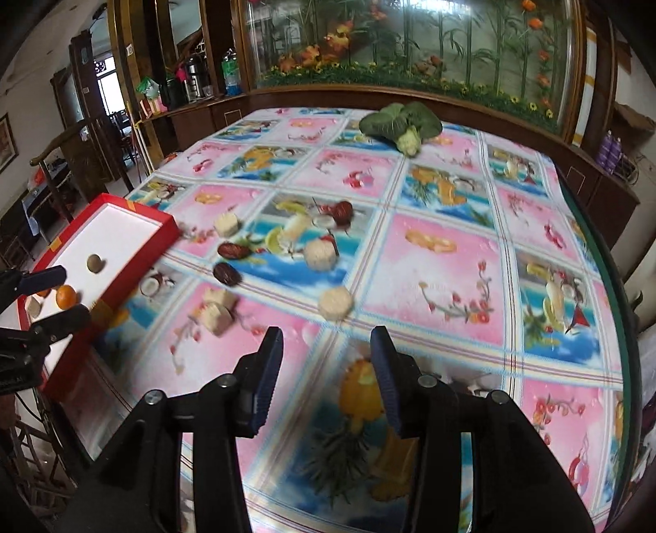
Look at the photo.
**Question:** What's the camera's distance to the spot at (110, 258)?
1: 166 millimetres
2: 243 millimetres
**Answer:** 2

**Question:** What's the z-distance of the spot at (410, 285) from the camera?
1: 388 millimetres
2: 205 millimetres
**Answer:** 2

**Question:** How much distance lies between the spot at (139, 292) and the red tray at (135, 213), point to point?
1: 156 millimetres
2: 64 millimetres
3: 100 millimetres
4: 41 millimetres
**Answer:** 1

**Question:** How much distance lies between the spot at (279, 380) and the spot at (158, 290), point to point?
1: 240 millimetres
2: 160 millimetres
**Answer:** 2

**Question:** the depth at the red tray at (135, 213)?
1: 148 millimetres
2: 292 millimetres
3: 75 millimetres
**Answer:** 2

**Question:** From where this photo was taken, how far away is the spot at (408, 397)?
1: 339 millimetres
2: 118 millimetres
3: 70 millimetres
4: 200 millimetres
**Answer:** 3

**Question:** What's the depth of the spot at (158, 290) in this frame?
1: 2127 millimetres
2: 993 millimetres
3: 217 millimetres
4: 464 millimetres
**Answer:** 3

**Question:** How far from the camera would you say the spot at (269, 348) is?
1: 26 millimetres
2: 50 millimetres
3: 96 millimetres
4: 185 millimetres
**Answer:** 3

